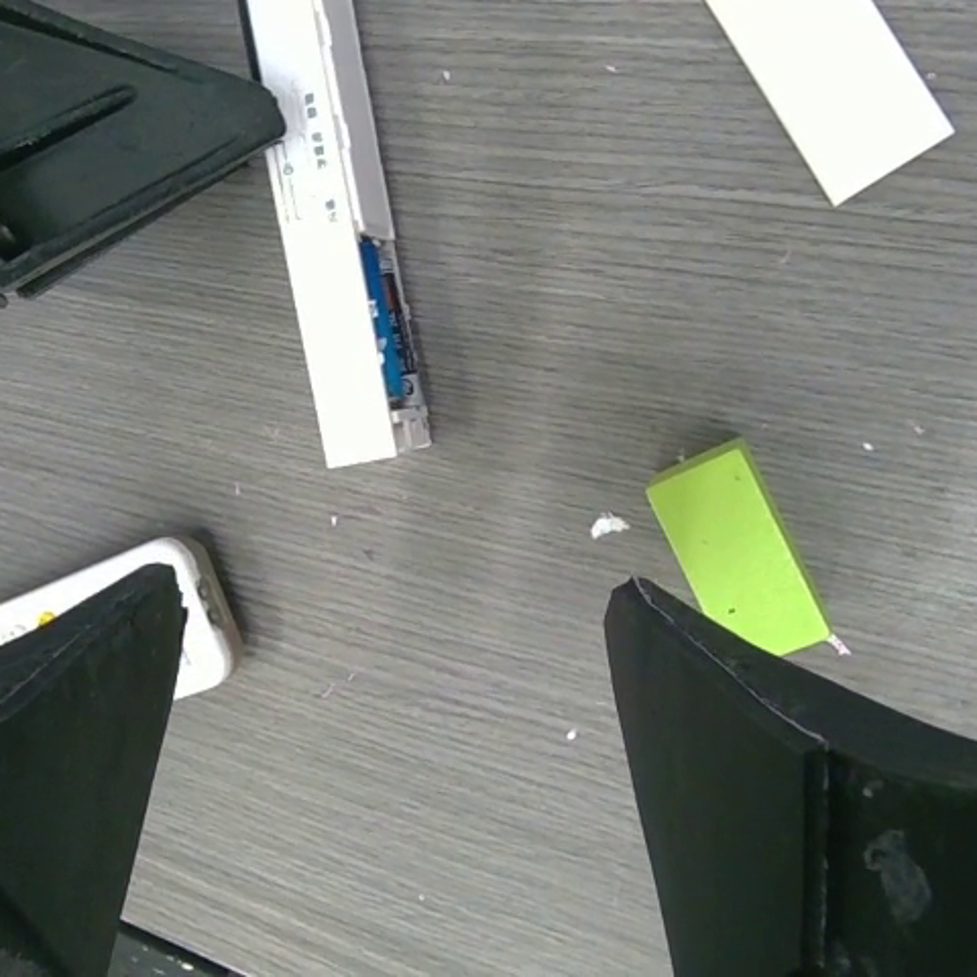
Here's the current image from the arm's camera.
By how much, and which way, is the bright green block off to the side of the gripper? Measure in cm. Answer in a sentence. The TCP must translate sideways to align with the bright green block, by 7.5 centimetres to the right.
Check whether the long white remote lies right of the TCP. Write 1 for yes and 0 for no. 0
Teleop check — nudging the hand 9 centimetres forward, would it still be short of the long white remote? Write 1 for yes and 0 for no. 0
